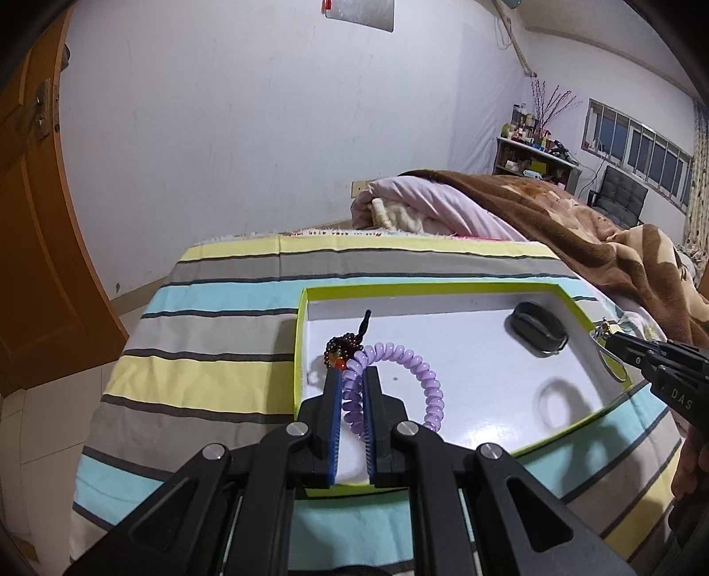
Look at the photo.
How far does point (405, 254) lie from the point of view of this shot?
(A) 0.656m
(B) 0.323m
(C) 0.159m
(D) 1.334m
(B)
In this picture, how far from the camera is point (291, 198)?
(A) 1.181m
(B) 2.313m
(A)
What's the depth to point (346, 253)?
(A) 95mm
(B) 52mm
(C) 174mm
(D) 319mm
(D)
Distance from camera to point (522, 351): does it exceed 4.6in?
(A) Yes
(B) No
(A)
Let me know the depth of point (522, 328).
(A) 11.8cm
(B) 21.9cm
(B)
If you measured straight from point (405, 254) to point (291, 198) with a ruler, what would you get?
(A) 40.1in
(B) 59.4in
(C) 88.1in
(A)
